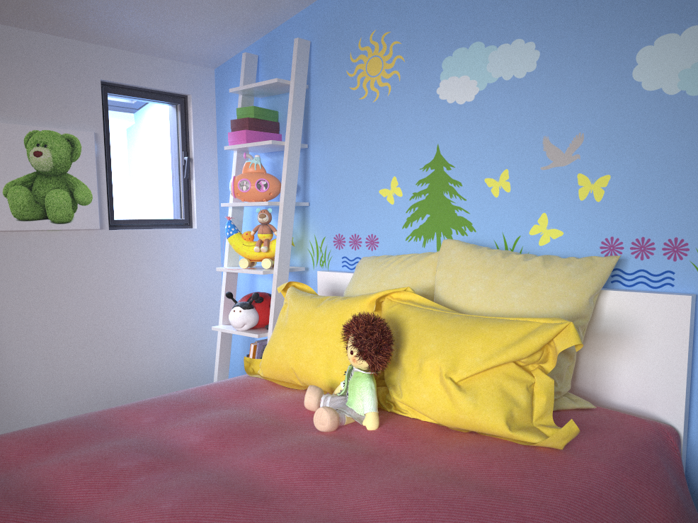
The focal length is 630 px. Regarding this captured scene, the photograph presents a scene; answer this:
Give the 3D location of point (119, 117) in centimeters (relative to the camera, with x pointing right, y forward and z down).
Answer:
(-111, 308, -69)

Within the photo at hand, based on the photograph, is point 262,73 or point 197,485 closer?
point 197,485

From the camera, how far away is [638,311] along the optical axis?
1960 millimetres

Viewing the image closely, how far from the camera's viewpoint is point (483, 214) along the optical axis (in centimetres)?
240

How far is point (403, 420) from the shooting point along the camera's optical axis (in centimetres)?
175

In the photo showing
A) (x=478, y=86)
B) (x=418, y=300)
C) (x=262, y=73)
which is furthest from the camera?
(x=262, y=73)

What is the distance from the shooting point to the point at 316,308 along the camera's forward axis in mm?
2130

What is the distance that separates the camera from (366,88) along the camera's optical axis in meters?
2.74

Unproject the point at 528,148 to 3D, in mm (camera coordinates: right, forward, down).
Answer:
(640, 2266, -403)

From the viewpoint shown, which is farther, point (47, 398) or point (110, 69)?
point (110, 69)

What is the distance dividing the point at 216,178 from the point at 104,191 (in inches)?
25.8

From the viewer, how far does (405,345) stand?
5.96 ft

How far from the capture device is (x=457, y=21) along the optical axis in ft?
7.97

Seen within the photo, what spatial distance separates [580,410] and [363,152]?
1439 millimetres

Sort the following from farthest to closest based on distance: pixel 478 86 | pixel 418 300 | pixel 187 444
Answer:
1. pixel 478 86
2. pixel 418 300
3. pixel 187 444

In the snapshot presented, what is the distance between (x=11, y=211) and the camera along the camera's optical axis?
2636 mm

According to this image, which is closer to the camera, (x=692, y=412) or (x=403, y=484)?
(x=403, y=484)

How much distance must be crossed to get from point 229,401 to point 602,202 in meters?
1.40

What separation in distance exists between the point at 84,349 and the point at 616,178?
236cm

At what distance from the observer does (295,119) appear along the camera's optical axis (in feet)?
9.41

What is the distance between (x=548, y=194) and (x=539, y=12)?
2.05 ft

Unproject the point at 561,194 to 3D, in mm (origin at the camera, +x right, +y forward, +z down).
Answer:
(736, 2195, -230)

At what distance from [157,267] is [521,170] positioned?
1.86 metres
